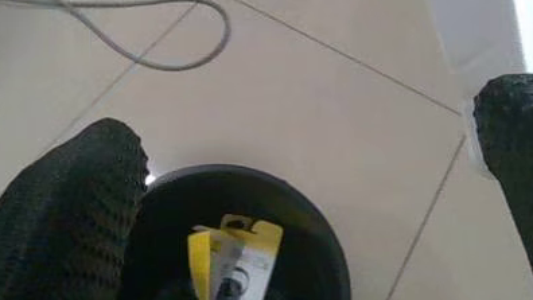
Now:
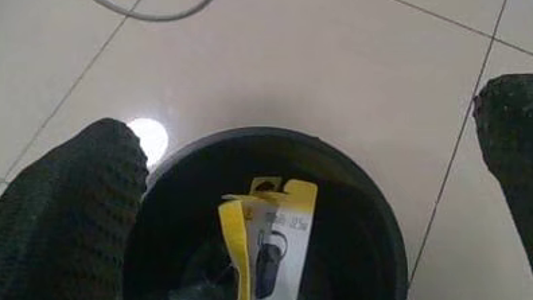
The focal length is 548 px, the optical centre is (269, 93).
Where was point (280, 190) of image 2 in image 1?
[248, 229]
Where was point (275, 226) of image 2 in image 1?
[239, 263]
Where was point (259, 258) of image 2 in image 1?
[220, 291]
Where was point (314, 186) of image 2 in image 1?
[279, 229]
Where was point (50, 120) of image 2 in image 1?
[50, 147]
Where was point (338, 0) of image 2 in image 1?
[331, 71]
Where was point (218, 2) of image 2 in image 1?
[221, 59]
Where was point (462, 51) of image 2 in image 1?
[441, 130]
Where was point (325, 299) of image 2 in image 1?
out of view
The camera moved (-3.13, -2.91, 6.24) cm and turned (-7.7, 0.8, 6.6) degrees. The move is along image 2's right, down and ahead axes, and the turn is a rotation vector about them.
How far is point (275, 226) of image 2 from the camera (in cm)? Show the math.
Same point in image 1: (239, 263)
Lens distortion: small
With the camera's turn undone = (239, 263) rotated by (7.7, -0.8, -6.6) degrees = (247, 188)
Shift in y = 188 - 226 = -38 px
Pixels from centre = 188 - 93 = 95 px
Depth = (focal length × move down - pixels from centre × move ahead) / shift = (548 × (-2.91) - 95 × 6.24) / (-38) = (-1594.68 - 592.8) / (-38) = -2187.48 / (-38) = 57.6 cm
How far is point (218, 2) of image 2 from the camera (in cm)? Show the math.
Same point in image 1: (221, 59)
Lens distortion: small
With the camera's turn undone = (221, 59) rotated by (7.7, -0.8, -6.6) degrees = (204, -10)
Shift in x = 204 - 218 = -14 px
Pixels from centre = 204 - 269 = -65 px
Depth = (focal length × move right - pixels from centre × move ahead) / shift = (548 × (-3.13) - (-65) × 6.24) / (-14) = (-1715.24 - (-405.6)) / (-14) = -1309.64 / (-14) = 93.5 cm
